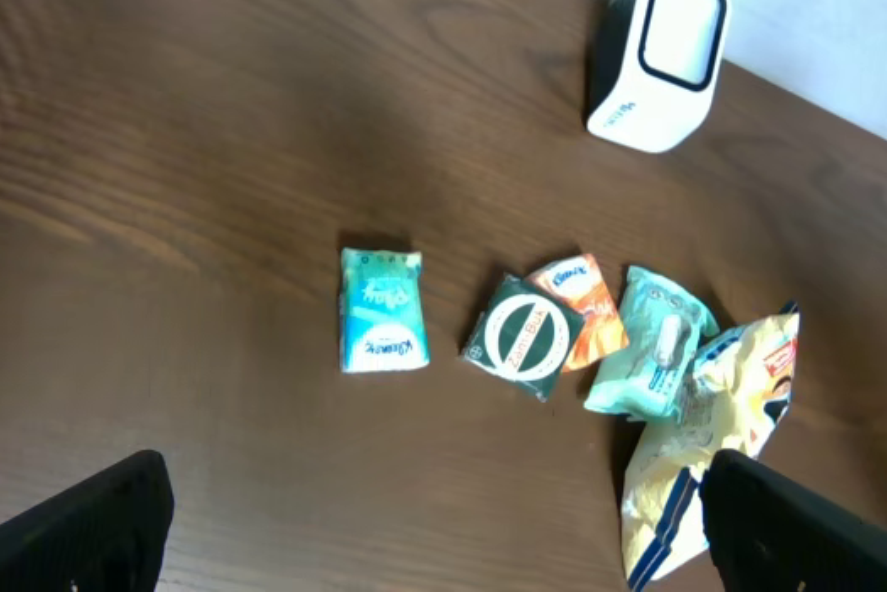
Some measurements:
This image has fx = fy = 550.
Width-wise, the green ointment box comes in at 6.1 centimetres.
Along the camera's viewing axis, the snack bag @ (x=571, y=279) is 38.7 centimetres out.
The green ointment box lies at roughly 35.5 centimetres from the camera.
